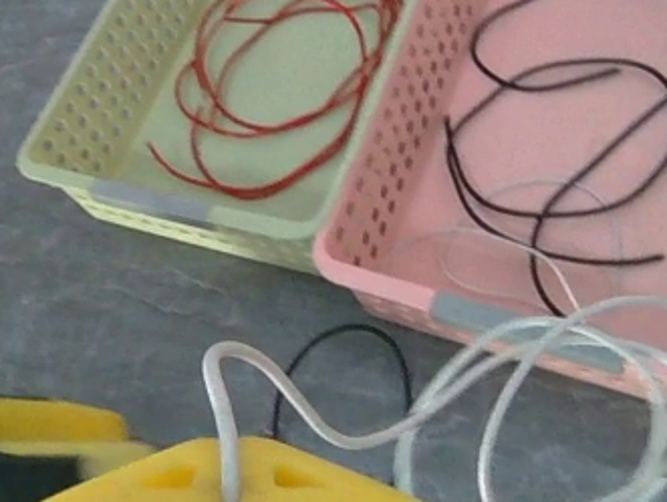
How far from the camera would you say the point at x=619, y=244 is? In cm, please. Number only. Answer: 43.4
How long would a straight line from the point at x=472, y=65 to the point at x=462, y=438 be? In cm, please. Number only. Answer: 23.4
Find which of the point at x=462, y=438 and the point at x=472, y=65 lies farther from the camera. Answer: point at x=472, y=65
Measure the straight-line distance from the point at x=51, y=444 to the point at x=416, y=93. In cm, please. Number only. Answer: 28.1
In terms of depth, which comes first from the camera: the point at x=416, y=93 or the point at x=148, y=500? Answer: point at x=148, y=500
I want to know how far the point at x=51, y=444 is from the camera. In cm, please. Number only. Answer: 27.4
Any idea how far the point at x=148, y=500 is from the point at x=619, y=244? In cm, please. Number only. Answer: 39.6
